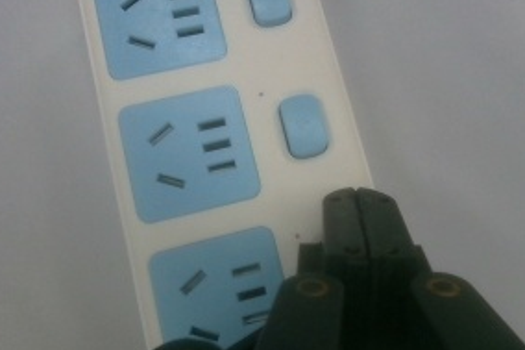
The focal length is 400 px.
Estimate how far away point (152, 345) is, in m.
0.105
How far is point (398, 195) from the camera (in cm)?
14.7
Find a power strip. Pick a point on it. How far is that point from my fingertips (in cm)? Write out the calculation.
Where the fingertips would meet: pixel (350, 219), depth ≈ 11.2 cm
Power strip: pixel (196, 149), depth ≈ 11.3 cm
Ahead = object depth − fingertip depth = 11.3 − 11.2 = 0.1 cm
Right of the fingertips ≈ -4.3 cm
Down from the fingertips ≈ -2.0 cm
Total distance = √(ahead² + right² + down²) = √(0.1² + (-4.3)² + (-2.0)²) = 4.7 cm
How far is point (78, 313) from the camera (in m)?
0.132
